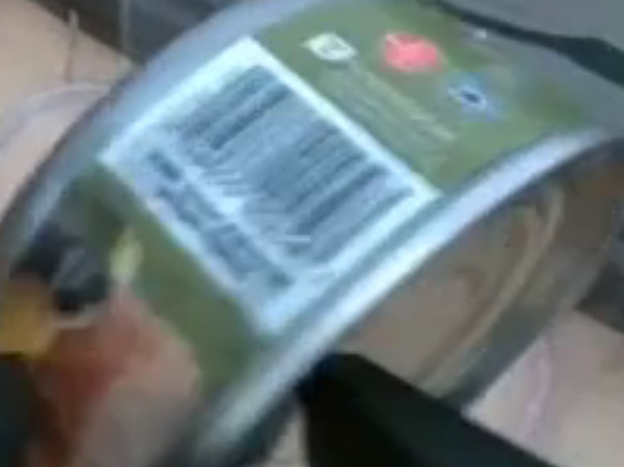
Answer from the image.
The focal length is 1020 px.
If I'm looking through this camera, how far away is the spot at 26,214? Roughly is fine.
Approx. 0.10 meters
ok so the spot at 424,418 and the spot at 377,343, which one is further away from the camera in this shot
The spot at 377,343
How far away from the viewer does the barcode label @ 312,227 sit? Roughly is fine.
Approx. 0.09 meters
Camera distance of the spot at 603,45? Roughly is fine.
Approx. 0.22 meters
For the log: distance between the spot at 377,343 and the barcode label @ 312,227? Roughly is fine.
Approx. 0.03 meters
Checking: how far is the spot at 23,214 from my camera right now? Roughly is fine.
Approx. 0.10 meters
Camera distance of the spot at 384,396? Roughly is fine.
Approx. 0.10 meters
